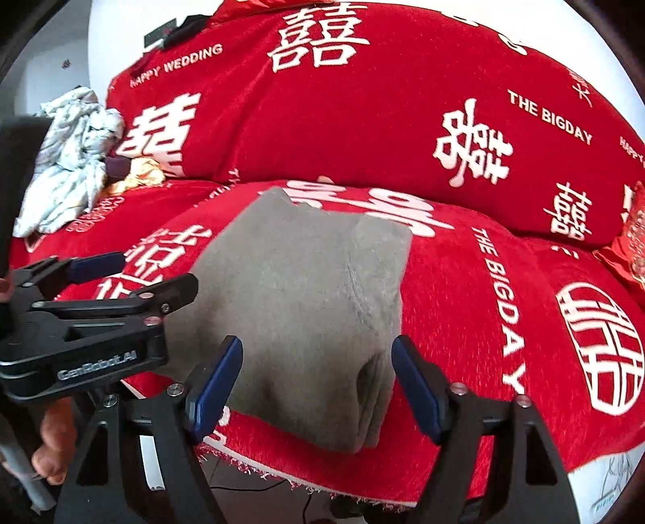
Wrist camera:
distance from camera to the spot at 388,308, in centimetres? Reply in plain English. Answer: Looking through the camera, the spot at 388,308 is about 18.2 centimetres away.
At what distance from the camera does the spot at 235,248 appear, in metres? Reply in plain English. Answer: Along the camera's viewing axis, the spot at 235,248 is 0.244 metres out.
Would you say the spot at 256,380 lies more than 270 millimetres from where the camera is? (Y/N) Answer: N.
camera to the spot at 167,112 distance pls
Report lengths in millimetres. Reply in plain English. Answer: In camera coordinates, the spot at 167,112 has a depth of 567 millimetres.
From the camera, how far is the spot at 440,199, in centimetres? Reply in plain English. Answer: The depth of the spot at 440,199 is 50.4 centimetres.
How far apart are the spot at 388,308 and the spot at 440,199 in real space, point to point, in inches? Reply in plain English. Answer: The vector from the spot at 388,308 to the spot at 440,199 has a length of 17.5 inches.
